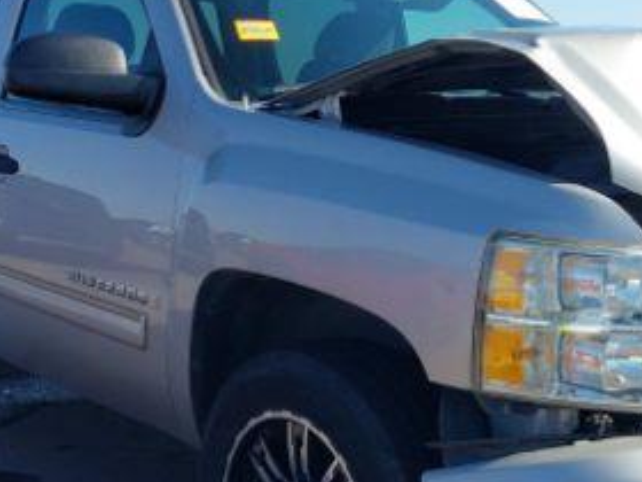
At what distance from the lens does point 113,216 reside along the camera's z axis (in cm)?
359

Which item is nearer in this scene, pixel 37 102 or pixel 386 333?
pixel 386 333

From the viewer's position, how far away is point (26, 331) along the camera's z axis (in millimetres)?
4243

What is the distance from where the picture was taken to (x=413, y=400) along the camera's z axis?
2.72 m

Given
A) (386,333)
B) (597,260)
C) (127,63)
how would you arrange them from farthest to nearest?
(127,63) → (386,333) → (597,260)

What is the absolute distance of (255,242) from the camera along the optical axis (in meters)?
3.01

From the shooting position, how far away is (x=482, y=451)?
2433 mm

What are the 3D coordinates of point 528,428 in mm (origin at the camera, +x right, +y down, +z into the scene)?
(415, 374, 2436)

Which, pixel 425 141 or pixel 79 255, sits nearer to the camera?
pixel 425 141

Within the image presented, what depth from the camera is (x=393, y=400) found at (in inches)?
106

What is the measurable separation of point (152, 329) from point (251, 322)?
12.5 inches

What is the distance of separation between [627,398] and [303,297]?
101 centimetres

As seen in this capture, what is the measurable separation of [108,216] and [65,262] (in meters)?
0.33

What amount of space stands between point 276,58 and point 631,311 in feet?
5.41

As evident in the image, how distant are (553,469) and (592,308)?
32cm

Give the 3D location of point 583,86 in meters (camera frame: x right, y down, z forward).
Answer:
(0.53, -0.31, 2.52)

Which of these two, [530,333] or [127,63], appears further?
[127,63]

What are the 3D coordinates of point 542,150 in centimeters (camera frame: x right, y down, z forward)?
(55, -22, 306)

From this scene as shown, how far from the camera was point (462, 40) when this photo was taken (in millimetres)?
2612

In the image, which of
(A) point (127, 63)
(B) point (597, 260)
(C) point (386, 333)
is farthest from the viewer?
(A) point (127, 63)

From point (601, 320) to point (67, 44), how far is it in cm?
172

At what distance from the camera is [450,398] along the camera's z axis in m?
2.55

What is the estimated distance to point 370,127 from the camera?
3.22 meters
